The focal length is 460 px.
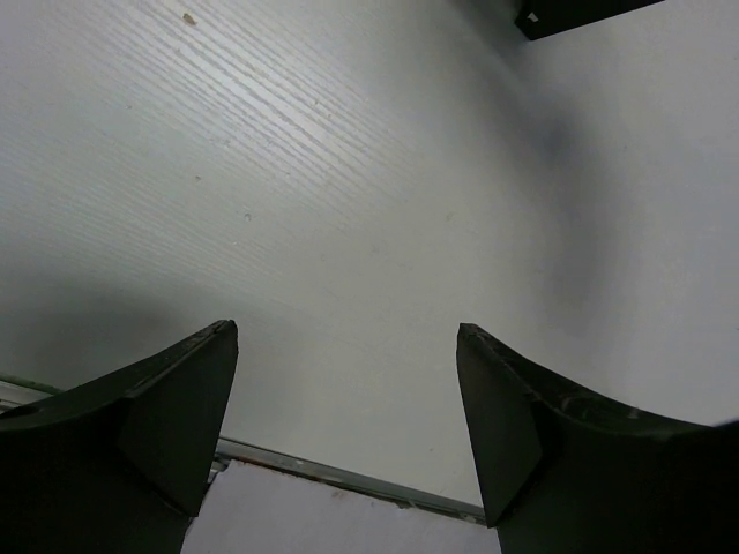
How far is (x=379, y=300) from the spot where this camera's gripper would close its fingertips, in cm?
17.0

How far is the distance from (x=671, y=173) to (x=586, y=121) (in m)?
0.130

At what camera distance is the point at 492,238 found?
1.141 ft

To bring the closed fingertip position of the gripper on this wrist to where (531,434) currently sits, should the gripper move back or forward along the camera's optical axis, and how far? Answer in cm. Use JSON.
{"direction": "back", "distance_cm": 6.8}

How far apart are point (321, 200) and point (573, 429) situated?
23.5 cm

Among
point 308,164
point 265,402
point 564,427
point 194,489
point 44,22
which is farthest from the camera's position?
point 265,402

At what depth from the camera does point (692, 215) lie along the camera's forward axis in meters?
0.451

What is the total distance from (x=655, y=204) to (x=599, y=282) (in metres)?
0.093

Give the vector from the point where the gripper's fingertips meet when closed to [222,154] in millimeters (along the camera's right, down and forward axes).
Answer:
(-72, -88, 102)

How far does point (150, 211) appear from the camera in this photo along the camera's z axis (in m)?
0.243

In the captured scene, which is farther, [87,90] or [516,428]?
[87,90]

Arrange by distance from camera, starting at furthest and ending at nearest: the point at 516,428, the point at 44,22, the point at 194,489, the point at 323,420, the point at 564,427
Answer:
the point at 323,420 → the point at 44,22 → the point at 194,489 → the point at 516,428 → the point at 564,427

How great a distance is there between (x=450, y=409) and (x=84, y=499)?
1.088 feet

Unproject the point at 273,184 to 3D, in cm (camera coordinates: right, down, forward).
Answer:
(-5.2, -5.7, 26.8)

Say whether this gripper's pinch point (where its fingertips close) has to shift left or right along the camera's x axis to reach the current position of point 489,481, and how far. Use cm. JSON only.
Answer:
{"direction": "right", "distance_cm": 3.8}

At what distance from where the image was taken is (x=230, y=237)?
26.4cm

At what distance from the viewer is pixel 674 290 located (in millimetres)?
469

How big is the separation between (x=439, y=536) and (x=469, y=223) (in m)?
0.275

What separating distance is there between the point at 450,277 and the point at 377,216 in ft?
0.260

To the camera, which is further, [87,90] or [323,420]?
[323,420]

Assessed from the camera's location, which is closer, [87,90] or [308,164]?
[87,90]

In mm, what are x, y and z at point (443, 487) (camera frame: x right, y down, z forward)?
(72, 179, 392)

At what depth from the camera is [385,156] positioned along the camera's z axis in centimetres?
29.4

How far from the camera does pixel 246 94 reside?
25.0 centimetres

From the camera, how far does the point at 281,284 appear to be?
0.284 meters

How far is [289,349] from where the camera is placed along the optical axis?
0.297 m

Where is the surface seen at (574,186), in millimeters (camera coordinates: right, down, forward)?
(176, -78, 372)
